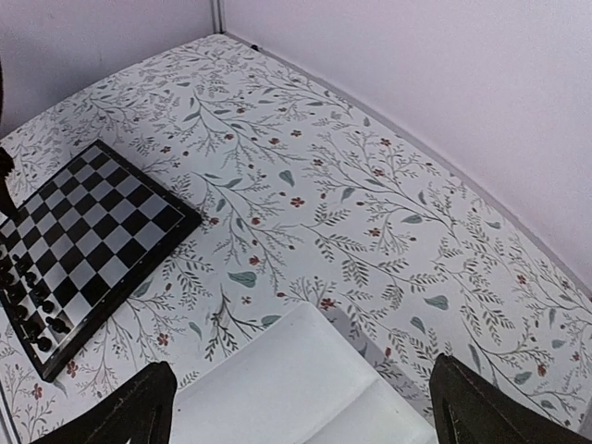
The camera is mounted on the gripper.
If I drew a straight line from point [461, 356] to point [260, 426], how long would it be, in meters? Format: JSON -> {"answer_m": 0.224}
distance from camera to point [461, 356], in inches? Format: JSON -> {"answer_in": 11.6}
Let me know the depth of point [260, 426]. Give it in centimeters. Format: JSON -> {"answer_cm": 25.1}
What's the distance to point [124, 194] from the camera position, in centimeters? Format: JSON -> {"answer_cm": 39.0}
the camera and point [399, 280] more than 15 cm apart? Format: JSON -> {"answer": true}
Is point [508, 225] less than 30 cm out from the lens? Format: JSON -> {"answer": false}
